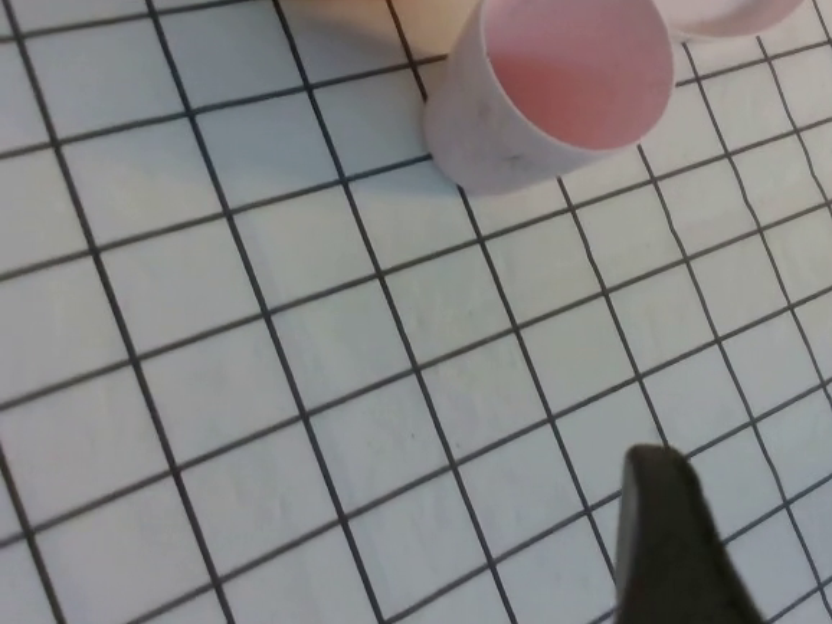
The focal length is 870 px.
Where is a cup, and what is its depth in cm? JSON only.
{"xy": [536, 98], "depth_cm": 37.9}
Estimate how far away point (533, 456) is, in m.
0.363
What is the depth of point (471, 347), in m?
0.360
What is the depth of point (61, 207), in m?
0.306
